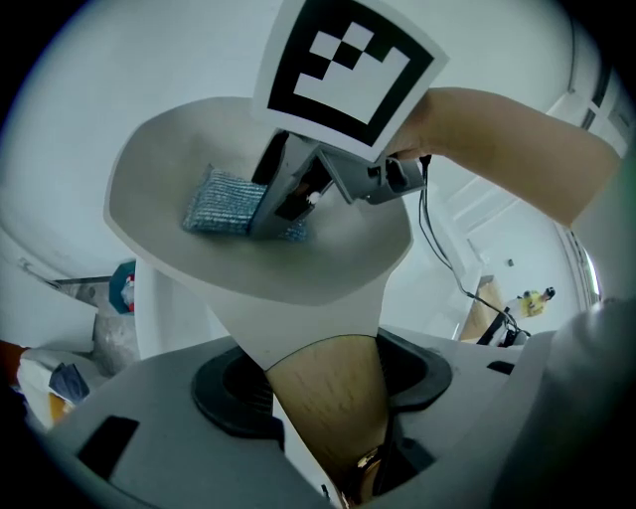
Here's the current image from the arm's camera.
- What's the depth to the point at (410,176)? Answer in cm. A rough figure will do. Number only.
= 13
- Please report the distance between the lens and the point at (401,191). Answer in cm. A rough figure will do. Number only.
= 13
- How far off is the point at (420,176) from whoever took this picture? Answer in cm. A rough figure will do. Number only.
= 13
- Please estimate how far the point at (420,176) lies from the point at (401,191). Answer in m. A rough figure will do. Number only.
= 0.03
